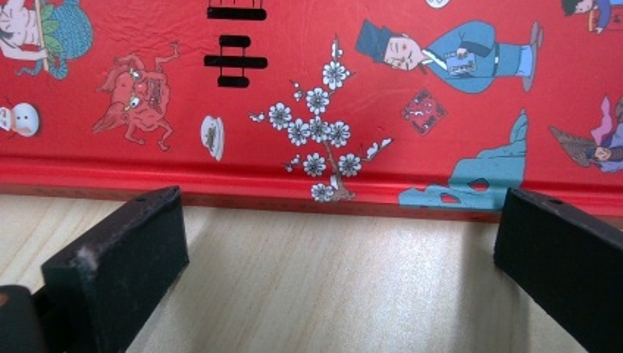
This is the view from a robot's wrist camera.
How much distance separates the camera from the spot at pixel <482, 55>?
3.4 inches

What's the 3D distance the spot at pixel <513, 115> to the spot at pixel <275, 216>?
2.9 inches

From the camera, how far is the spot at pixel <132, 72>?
3.4 inches

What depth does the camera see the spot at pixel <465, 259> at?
3.7 inches

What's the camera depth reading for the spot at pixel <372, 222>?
3.9 inches

